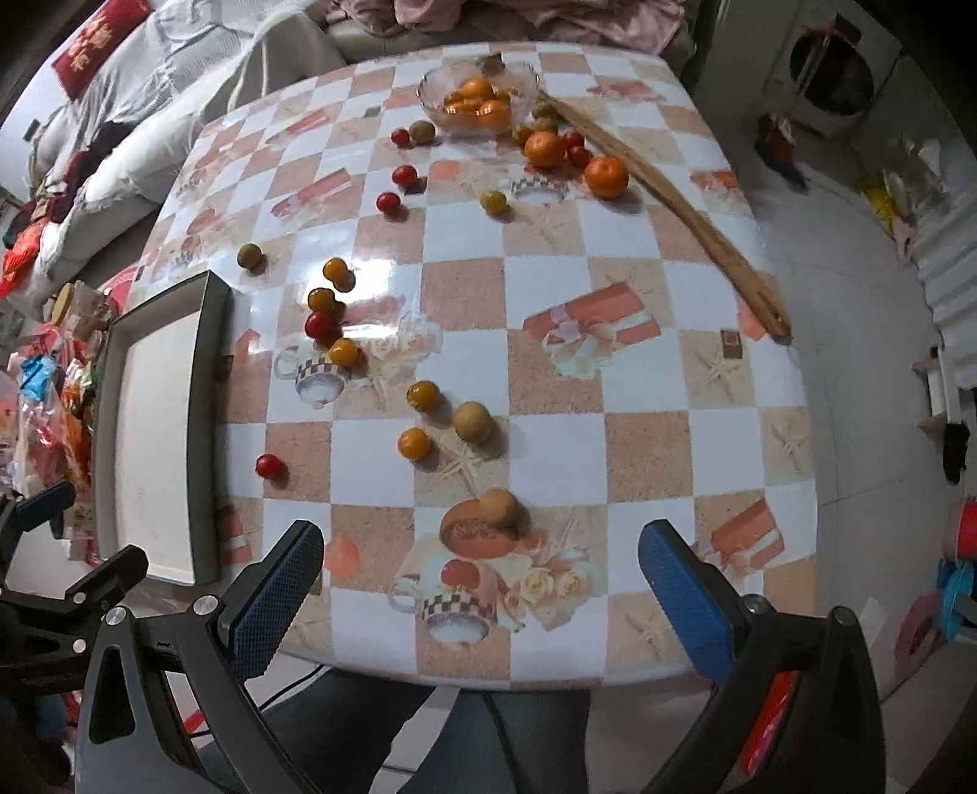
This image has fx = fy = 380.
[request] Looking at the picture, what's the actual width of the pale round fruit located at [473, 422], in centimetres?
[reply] About 2.4 centimetres, judging by the image.
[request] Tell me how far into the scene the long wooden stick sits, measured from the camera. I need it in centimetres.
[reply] Somewhere near 23.9 centimetres.
